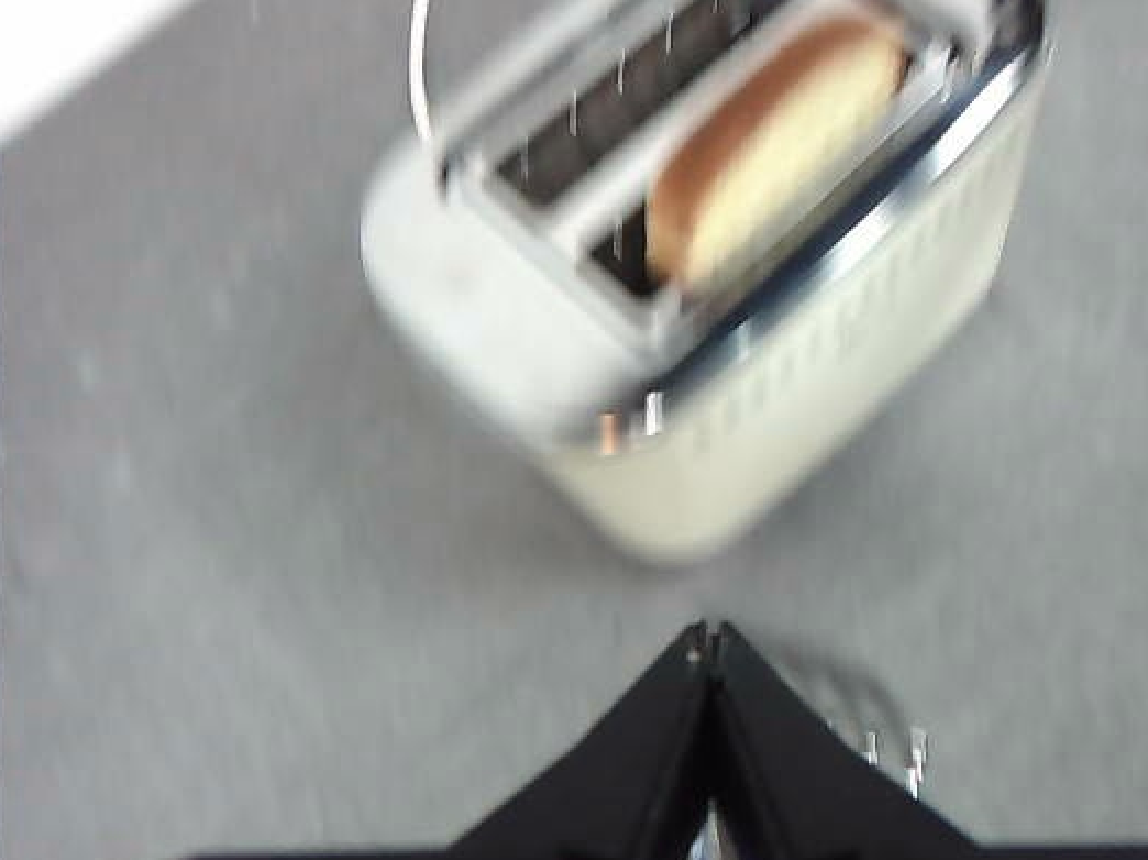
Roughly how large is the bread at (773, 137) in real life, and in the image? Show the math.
Real span ≈ 12.3 cm
Edge pixels: (649, 265), (885, 23)
Apparent span = √((885 - 649)² + (265 - 23)²) = 338 px
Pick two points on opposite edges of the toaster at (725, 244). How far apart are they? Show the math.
Real span ≈ 26.8 cm
Edge pixels: (363, 244), (1001, 244)
Apparent span = 1001 - 363 = 638 px
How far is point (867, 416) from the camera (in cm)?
48.7
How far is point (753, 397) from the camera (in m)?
0.352
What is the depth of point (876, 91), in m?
0.336
